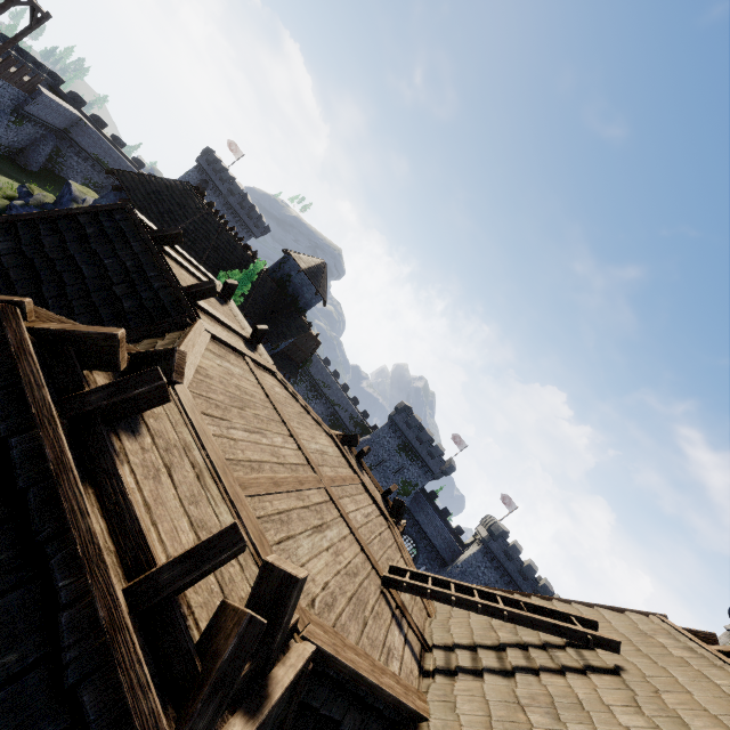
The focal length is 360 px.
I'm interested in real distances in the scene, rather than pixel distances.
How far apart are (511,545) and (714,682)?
154 feet

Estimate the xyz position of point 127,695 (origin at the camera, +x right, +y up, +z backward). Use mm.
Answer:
(-1018, -1414, -1562)

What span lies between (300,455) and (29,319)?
4149mm

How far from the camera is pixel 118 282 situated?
5742 mm

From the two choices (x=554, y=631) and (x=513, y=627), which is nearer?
(x=554, y=631)

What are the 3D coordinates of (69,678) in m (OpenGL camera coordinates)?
(-1.26, -1.34, -1.56)

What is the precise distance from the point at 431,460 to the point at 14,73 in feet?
189

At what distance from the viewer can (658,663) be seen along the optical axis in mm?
4504

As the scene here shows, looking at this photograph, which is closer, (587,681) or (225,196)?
(587,681)

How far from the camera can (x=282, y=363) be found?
107 ft

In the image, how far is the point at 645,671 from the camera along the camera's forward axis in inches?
170

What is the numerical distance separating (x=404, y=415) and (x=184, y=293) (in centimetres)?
4769

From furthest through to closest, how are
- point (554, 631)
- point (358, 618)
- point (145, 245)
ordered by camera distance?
1. point (145, 245)
2. point (554, 631)
3. point (358, 618)

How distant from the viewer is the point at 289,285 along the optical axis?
108ft

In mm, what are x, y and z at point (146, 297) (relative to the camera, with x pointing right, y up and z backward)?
(-3434, 1067, -5738)

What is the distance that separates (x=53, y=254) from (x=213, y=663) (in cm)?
652

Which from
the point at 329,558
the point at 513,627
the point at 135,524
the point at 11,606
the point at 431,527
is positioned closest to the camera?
the point at 11,606

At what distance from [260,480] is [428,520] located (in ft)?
170

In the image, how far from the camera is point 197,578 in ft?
6.81

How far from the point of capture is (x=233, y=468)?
12.3 feet

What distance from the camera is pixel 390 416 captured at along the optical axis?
5259 centimetres

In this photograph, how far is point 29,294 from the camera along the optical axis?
5.23m

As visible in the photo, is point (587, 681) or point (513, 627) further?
point (513, 627)
